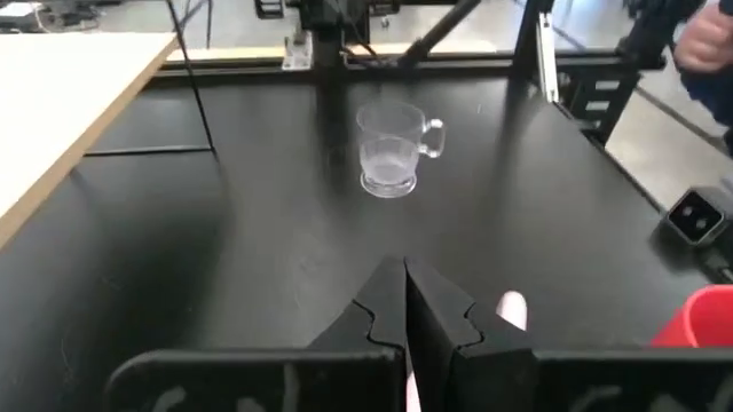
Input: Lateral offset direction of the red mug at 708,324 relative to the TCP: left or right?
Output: Right
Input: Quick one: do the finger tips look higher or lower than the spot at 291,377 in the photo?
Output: Higher
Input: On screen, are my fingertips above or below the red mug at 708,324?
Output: Above
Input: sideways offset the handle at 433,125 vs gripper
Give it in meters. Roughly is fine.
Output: 0.06 m right
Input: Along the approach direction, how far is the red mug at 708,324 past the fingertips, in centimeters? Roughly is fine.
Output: 10 cm
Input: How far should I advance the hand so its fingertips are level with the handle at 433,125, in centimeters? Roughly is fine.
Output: 31 cm
